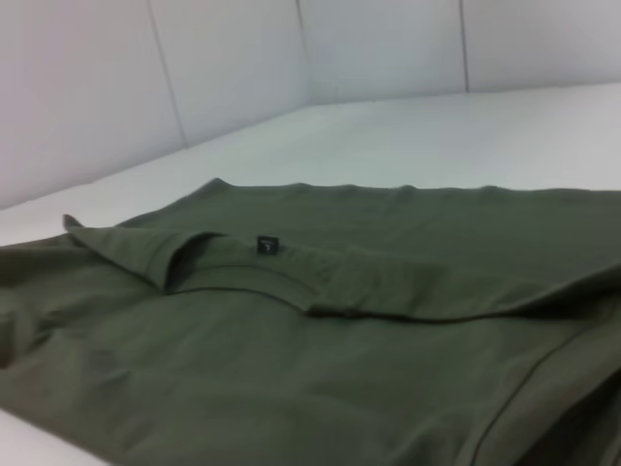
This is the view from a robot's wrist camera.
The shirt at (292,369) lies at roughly 32 cm from the camera.
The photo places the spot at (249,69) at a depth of 123 cm.
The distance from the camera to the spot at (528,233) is 45 cm.
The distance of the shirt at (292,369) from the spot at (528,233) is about 22 cm.
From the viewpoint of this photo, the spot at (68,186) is 96 cm away.
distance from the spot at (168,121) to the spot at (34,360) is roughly 77 cm
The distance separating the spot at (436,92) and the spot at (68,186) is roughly 71 cm.
